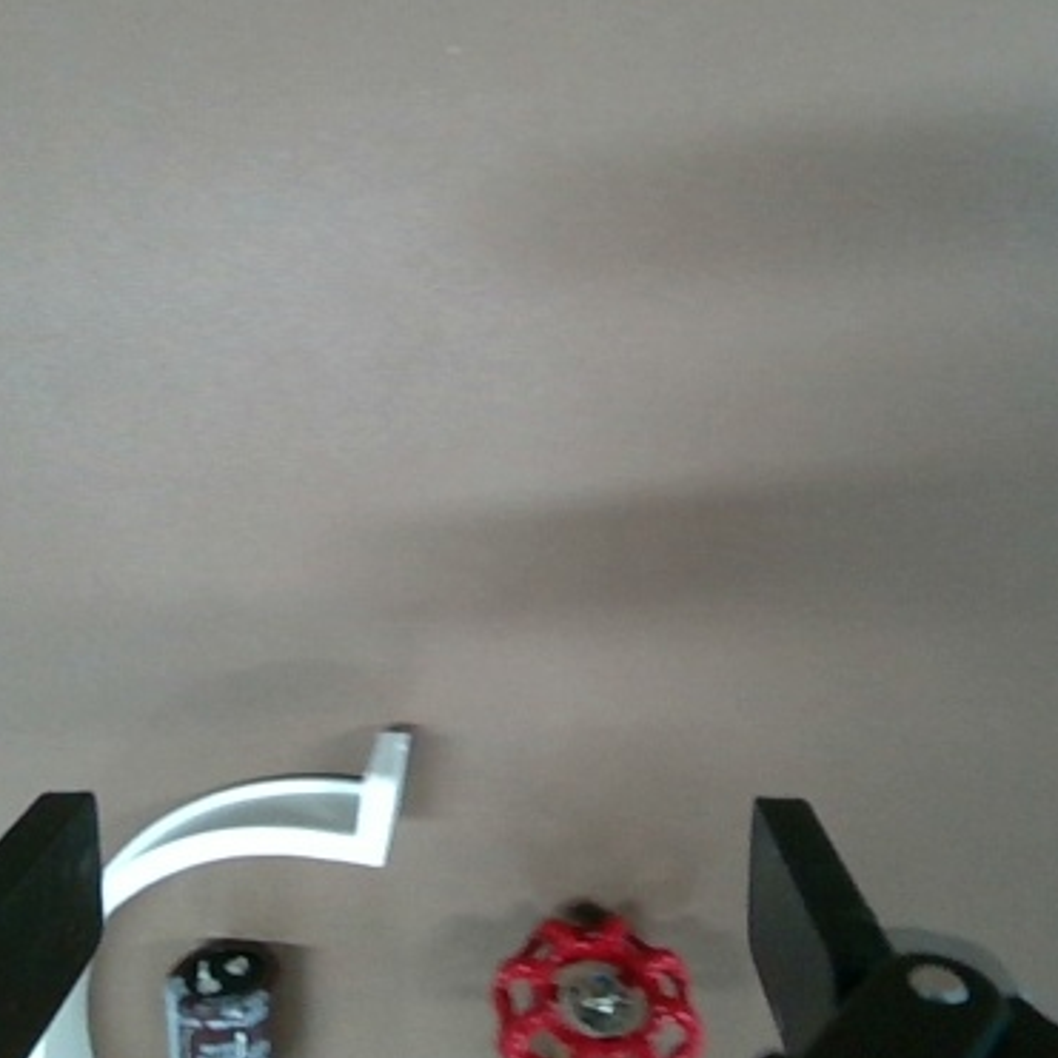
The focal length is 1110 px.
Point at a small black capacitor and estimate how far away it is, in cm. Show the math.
Location: (226, 1030)
Edge pixels: (169, 1028), (275, 1025)
Apparent size = √((275 − 169)² + (1028 − 1025)²) = 106 px
Real size ≈ 2.7 cm
Distance = focal length × real size / apparent size = 1110 × 2.7 / 106 = 28.3 cm
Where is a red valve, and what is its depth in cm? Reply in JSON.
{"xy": [597, 1010], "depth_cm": 26.8}
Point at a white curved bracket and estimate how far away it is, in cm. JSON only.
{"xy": [243, 842], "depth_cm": 27.8}
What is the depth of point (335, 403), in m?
0.284
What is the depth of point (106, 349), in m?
0.288
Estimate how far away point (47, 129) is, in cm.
28.0
